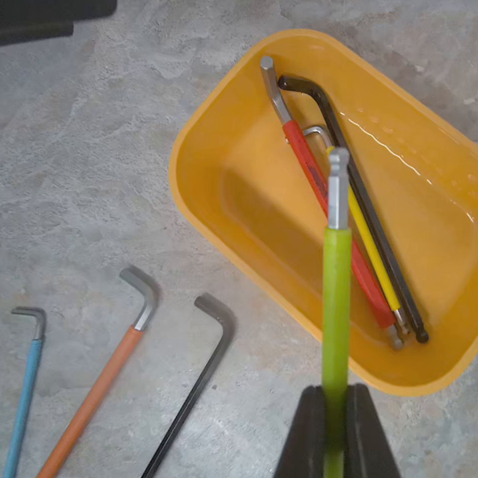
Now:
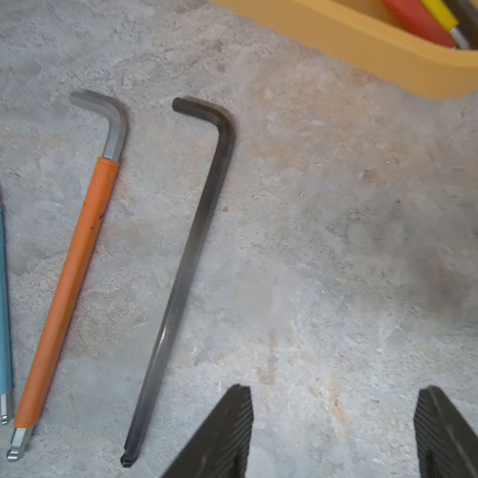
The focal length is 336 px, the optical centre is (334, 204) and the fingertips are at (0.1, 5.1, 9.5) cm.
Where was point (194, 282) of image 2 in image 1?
[177, 438]
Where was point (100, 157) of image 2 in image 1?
[132, 326]
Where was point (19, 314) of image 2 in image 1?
[33, 428]
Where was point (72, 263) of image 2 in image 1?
[91, 399]
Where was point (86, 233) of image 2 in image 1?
[108, 379]
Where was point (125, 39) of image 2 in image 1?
[171, 236]
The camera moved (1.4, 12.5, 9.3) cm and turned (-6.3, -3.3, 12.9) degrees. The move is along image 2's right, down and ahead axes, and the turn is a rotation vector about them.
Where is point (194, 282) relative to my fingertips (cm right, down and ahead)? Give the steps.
Same point in image 1: (177, 438)
Lens distortion: small, but non-square pixels can throw off triangulation
Depth ≈ 20.6 cm
Right of the camera ≈ -8.6 cm
Down from the camera ≈ 4.4 cm
From the fingertips = (right, down, depth) − fingertips = (-8.6, 4.4, 20.6) − (0.1, 5.1, 9.5) = (-8.7, -0.7, 11.1) cm
Would the fingertips close on that exact spot? no
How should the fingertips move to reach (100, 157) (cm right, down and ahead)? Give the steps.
Same point in image 1: (132, 326)
Lens distortion: small, but non-square pixels can throw off triangulation
Depth ≈ 21.1 cm
Right of the camera ≈ -14.7 cm
Down from the camera ≈ -2.8 cm
From the fingertips = (right, down, depth) − fingertips = (-14.7, -2.8, 21.1) − (0.1, 5.1, 9.5) = (-14.8, -7.9, 11.6) cm
Would the fingertips close on that exact spot? no
